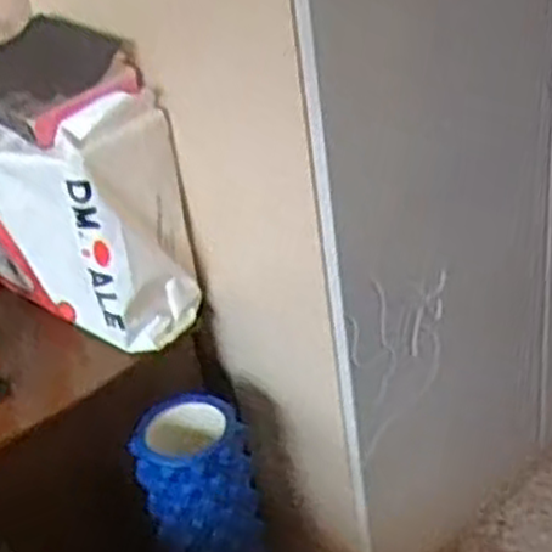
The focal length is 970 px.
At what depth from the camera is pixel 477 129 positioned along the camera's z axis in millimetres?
1308

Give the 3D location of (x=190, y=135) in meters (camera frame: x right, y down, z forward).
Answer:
(-0.097, -0.160, 1.114)

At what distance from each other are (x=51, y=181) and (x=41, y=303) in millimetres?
222

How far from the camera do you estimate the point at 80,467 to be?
4.113 ft

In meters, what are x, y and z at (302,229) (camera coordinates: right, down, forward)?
(0.032, -0.056, 1.165)

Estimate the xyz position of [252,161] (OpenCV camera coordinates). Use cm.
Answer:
(-2.7, -13.2, 111.5)

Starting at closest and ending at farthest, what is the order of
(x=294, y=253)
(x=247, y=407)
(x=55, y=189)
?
1. (x=55, y=189)
2. (x=294, y=253)
3. (x=247, y=407)

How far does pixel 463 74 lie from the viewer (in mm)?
1210

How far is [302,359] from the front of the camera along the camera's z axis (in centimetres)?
127.3

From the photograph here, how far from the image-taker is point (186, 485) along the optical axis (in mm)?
1151

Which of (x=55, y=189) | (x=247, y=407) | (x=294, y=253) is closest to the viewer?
(x=55, y=189)

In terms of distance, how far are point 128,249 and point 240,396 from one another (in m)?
0.295

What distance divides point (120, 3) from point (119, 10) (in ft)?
0.038

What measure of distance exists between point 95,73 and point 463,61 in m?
0.441

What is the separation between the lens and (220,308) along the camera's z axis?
124.8 cm

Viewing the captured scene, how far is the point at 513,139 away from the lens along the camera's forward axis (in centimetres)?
133.3

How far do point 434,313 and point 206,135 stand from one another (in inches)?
13.29

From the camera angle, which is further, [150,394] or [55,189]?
[150,394]

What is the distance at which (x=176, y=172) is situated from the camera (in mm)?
1136

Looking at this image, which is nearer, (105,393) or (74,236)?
(74,236)

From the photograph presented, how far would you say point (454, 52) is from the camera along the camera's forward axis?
1.171m

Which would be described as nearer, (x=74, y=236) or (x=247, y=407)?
(x=74, y=236)

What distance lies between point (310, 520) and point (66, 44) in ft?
2.331
